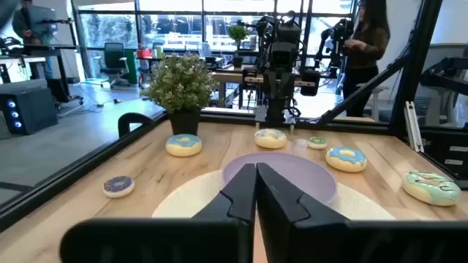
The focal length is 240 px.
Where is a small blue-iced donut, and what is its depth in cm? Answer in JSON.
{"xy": [184, 143], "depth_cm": 53.8}
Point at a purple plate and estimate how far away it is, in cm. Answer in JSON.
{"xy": [309, 176], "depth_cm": 45.4}
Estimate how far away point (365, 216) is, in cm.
36.1
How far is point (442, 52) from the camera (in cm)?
128.7
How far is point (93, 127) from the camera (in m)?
3.00
